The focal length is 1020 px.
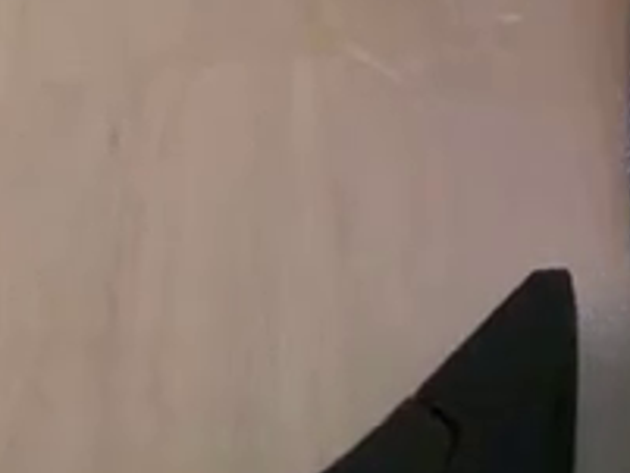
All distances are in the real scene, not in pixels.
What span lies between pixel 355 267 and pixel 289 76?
0.028m

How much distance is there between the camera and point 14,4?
0.141 m

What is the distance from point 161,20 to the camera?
13.5cm

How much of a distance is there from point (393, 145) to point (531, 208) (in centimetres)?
1.8

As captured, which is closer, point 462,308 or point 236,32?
point 462,308

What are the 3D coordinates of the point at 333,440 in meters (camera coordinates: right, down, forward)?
(0.002, 0.021, 0.107)

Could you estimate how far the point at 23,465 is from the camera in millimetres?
113

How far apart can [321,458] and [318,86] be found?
46 millimetres

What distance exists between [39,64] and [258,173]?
0.110 feet

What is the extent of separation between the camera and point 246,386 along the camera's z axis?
0.366 ft

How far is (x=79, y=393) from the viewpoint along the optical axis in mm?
115

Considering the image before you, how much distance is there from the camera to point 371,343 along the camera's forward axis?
111 millimetres

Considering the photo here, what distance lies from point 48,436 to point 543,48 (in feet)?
0.233

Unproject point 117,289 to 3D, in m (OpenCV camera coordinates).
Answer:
(-0.021, 0.006, 0.119)

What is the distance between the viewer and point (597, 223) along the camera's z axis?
11.2cm

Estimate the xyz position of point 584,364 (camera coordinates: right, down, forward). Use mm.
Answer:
(29, 14, 106)

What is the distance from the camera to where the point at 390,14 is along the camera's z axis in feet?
0.427

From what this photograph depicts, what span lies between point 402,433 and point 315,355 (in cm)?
4.0

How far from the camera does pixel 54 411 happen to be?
4.50 inches
